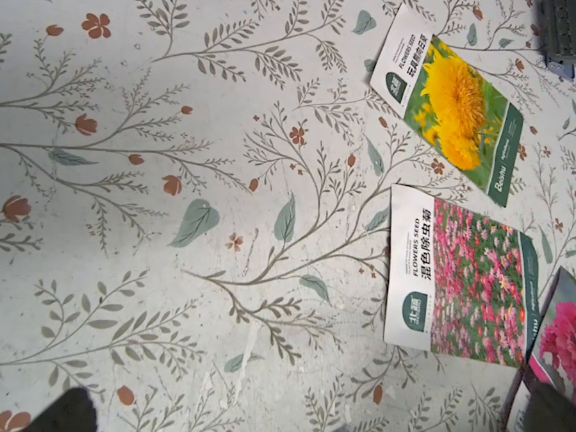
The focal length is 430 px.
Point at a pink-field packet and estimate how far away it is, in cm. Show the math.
Position in the image: (462, 281)
Opposite edges: (446, 354), (473, 213)
Size in pixels = √((473 − 446)² + (354 − 213)²) = 144 px
Actual size ≈ 11.4 cm
Depth = focal length × actual size / size in pixels = 430 × 11.4 / 144 = 34.0 cm
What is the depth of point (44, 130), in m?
0.23
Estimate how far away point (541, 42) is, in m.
0.53
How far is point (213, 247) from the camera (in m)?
0.26
